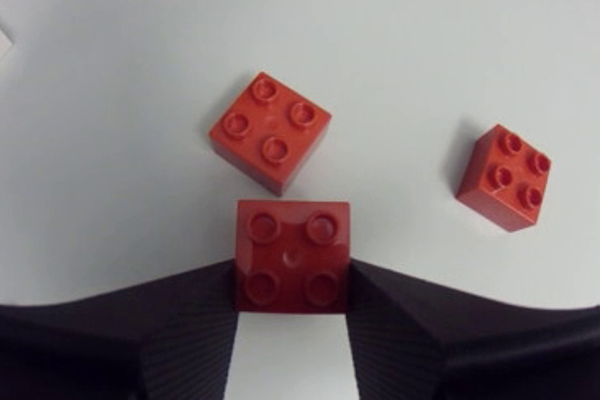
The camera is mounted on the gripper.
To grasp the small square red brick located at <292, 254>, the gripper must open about 3 centimetres.
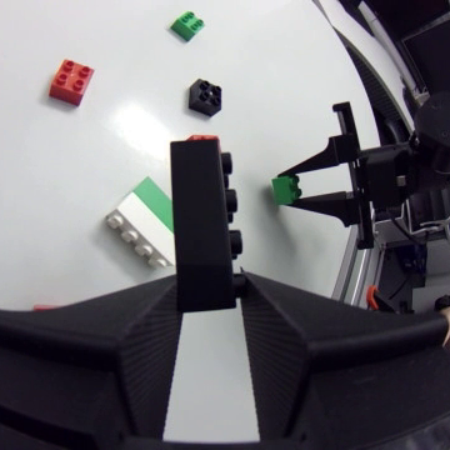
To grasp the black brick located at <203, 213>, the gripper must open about 2 centimetres.
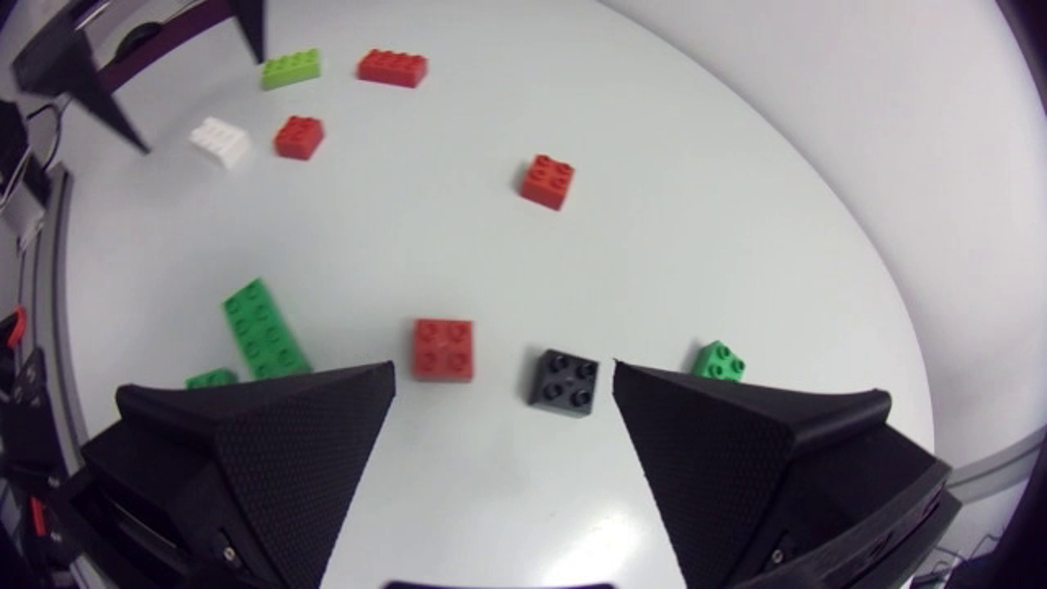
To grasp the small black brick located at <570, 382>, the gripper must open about 3 centimetres.
